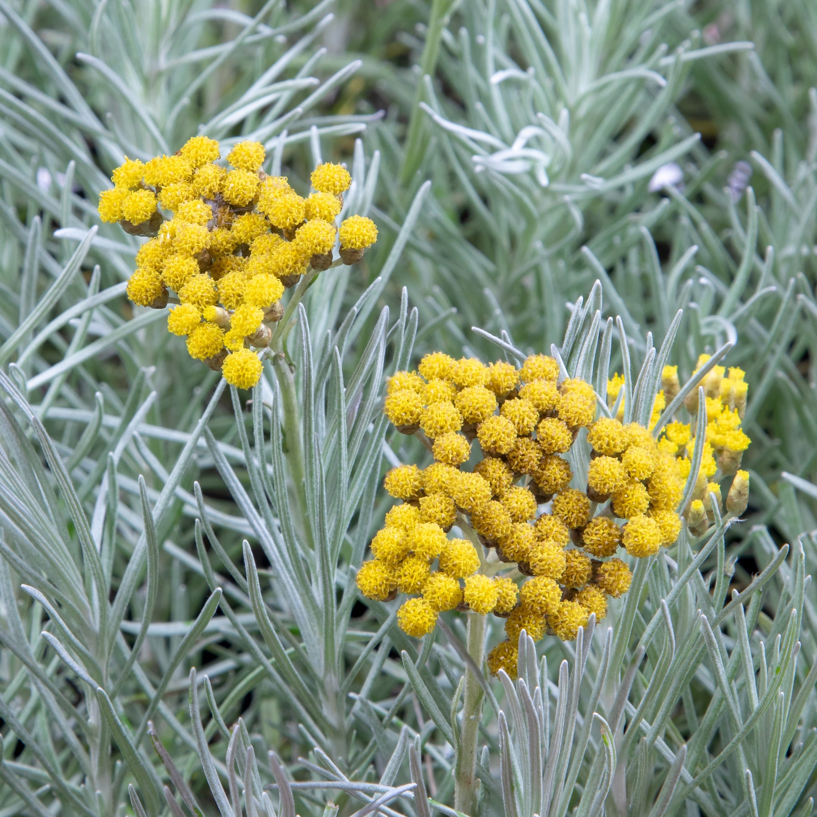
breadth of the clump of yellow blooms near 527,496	1.9 inches
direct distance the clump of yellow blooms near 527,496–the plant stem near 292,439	1.5 inches
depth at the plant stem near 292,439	7.5 inches
